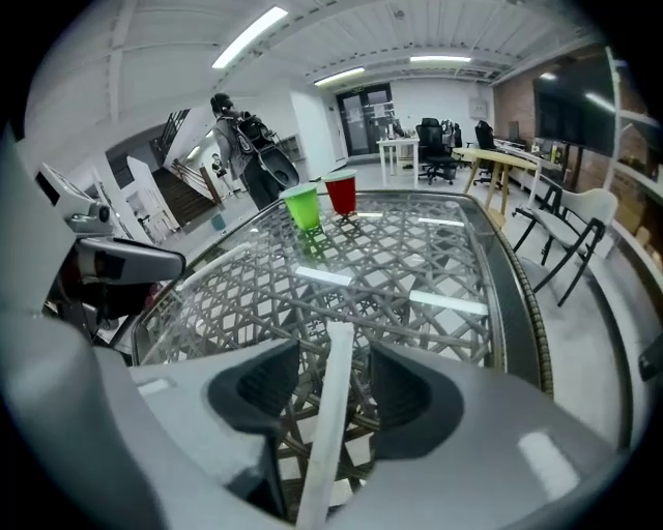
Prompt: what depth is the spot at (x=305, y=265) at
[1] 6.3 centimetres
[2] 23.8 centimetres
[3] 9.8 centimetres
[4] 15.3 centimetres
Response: 2

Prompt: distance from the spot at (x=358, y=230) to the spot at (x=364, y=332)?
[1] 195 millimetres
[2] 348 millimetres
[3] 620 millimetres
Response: 1

